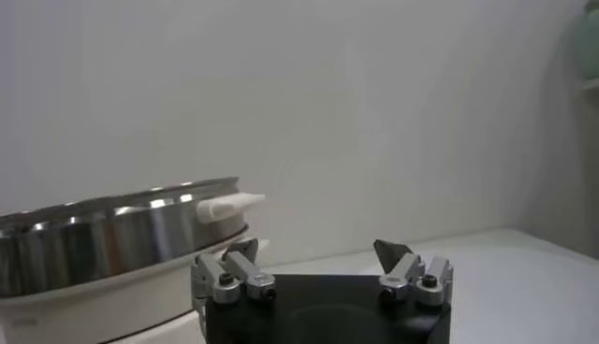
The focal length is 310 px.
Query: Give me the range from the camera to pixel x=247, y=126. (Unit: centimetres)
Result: Pixel x=247, y=126 sits about 73.9 centimetres away.
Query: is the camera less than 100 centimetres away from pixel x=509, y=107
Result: yes
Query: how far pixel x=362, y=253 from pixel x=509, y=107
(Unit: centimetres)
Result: Somewhere around 47.9 centimetres.
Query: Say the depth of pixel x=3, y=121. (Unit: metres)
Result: Roughly 0.740 metres from the viewpoint.
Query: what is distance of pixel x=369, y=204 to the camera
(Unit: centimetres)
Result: Somewhere near 72.7 centimetres.
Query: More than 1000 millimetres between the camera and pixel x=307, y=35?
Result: no
